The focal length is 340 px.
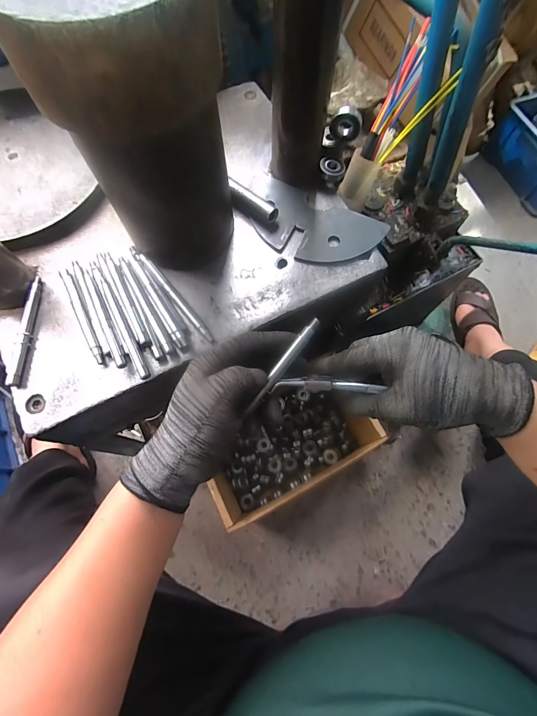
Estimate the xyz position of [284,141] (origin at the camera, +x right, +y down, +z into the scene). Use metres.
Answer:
(0.020, -0.264, 0.418)

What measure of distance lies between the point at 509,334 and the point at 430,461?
0.431 metres

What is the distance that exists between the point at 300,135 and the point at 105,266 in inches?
11.17

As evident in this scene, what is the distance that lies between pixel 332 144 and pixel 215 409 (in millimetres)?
392

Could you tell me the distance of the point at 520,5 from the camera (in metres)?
0.753

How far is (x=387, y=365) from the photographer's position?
0.951 ft

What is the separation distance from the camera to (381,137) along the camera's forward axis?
18.74 inches

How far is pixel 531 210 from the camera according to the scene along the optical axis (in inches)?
39.64

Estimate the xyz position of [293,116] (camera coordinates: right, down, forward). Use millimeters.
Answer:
(28, -275, 389)

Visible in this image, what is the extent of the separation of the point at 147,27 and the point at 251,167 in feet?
0.984

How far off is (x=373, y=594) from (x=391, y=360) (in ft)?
2.117

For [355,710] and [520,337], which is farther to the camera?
[520,337]

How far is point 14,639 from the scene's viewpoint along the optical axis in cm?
23.5

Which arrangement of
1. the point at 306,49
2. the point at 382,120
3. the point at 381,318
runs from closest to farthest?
the point at 306,49 → the point at 382,120 → the point at 381,318

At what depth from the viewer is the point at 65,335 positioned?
39.8 centimetres

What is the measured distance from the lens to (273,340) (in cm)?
30.7

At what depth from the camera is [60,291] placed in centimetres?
41.5

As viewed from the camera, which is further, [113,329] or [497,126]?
[497,126]

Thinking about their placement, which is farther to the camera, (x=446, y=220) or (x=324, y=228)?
(x=446, y=220)

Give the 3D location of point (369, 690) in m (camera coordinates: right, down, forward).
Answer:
(0.079, 0.259, 0.267)

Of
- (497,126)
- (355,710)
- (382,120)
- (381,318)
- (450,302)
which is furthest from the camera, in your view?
(497,126)

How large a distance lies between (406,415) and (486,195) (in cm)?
107.7

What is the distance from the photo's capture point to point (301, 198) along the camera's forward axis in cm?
45.8
